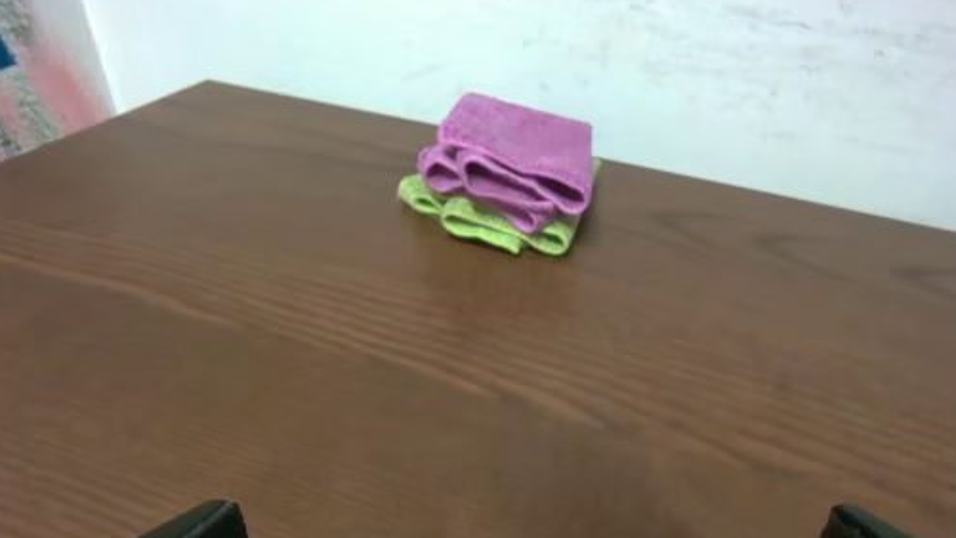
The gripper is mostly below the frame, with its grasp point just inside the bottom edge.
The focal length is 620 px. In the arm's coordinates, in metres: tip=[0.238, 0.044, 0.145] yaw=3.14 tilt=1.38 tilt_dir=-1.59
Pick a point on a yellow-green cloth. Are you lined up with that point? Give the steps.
Yellow-green cloth: pixel (470, 220)
Where the gripper would land if lowered vertically: below the image
Error right in the image ≈ -0.028 m
Error up in the image ≈ 0.339 m
Image right, in the arm's axes = (cos(yaw), sin(yaw)) = (cos(3.14), sin(3.14)) = (-1.000, 0.002)
Image up, in the arm's axes = (-sin(yaw), cos(yaw)) = (-0.002, -1.000)
Move = error right · image right + error up · image up = -0.028 · (-1.000, 0.002) + 0.339 · (-0.002, -1.000) = (0.027, -0.339) m
Goal = tip + move = (0.238, 0.044) + (0.027, -0.339) = (0.265, -0.295) m
Length of the move = √(0.027² + (-0.339)²) = 0.340 m
Lined up (within 0.02 m)? 0.340 ≥ 0.02, so no
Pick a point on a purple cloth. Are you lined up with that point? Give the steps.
Purple cloth: pixel (508, 157)
Where the gripper would land if lowered vertically: below the image
Error right in the image ≈ -0.005 m
Error up in the image ≈ 0.347 m
Image right, in the arm's axes = (cos(yaw), sin(yaw)) = (cos(3.14), sin(3.14)) = (-1.000, 0.002)
Image up, in the arm's axes = (-sin(yaw), cos(yaw)) = (-0.002, -1.000)
Move = error right · image right + error up · image up = -0.005 · (-1.000, 0.002) + 0.347 · (-0.002, -1.000) = (0.004, -0.347) m
Goal = tip + move = (0.238, 0.044) + (0.004, -0.347) = (0.242, -0.303) m
Length of the move = √(0.004² + (-0.347)²) = 0.347 m
Lined up (within 0.02 m)? 0.347 ≥ 0.02, so no
